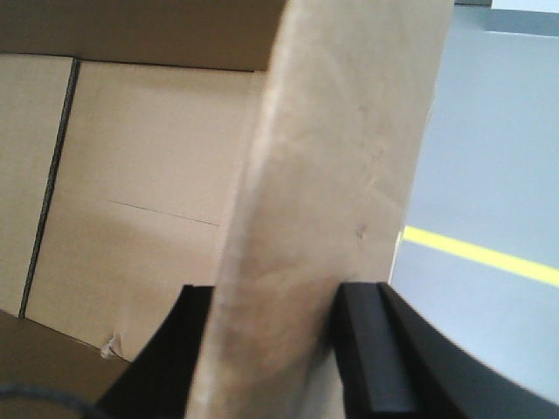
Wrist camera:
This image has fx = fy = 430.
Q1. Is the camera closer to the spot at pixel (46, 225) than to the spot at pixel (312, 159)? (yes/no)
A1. no

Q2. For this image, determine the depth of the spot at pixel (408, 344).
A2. 8.1 cm

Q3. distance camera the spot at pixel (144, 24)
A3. 32.0 cm

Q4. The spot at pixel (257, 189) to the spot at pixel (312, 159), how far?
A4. 1.9 cm

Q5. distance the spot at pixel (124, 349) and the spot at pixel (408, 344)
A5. 34.5 cm

